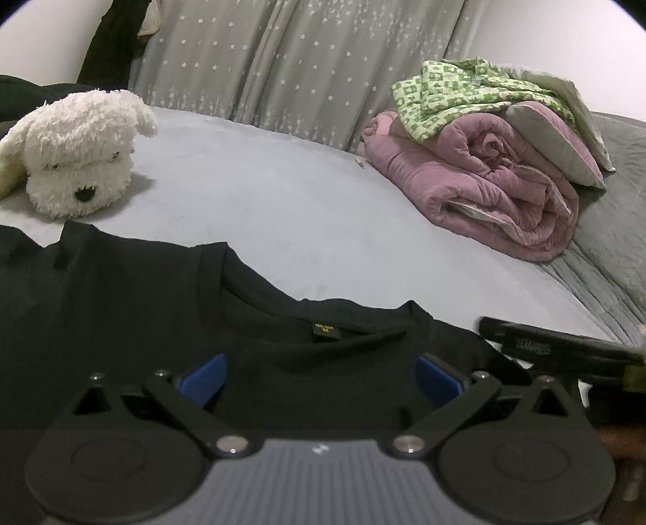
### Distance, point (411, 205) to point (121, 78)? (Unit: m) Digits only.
2.148

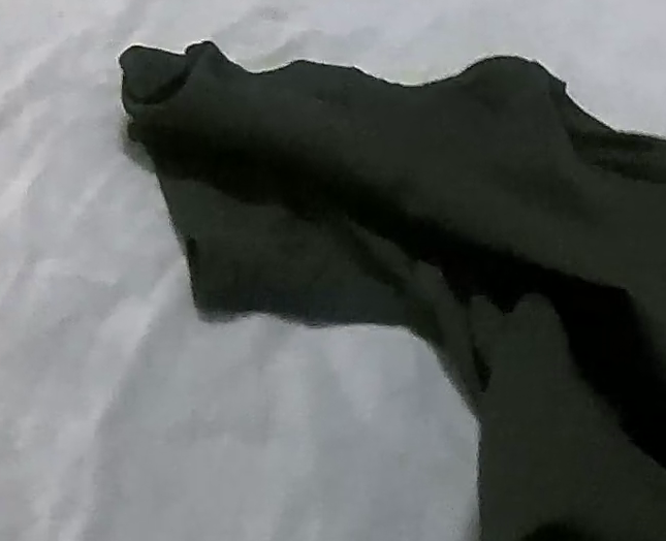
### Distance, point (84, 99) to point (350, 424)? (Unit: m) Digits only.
0.198

